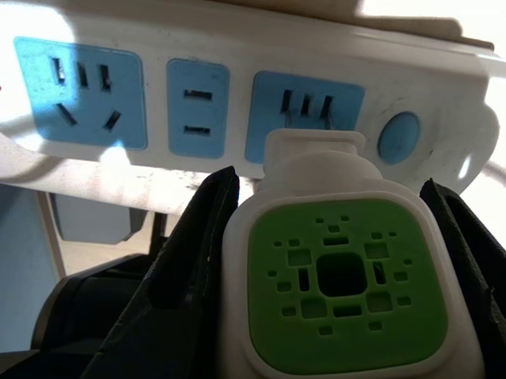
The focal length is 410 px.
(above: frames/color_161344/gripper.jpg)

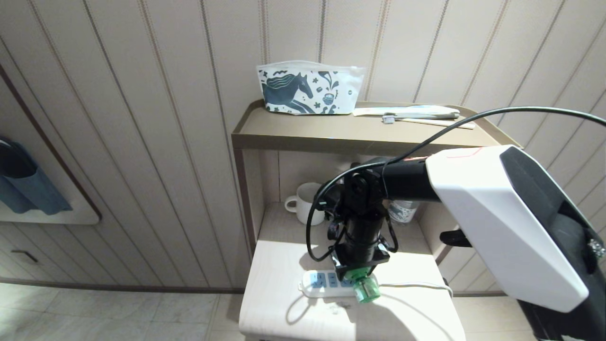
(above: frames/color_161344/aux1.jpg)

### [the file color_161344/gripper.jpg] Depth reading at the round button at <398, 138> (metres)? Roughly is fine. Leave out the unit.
0.14

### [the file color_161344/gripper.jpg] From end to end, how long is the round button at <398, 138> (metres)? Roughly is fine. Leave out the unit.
0.02

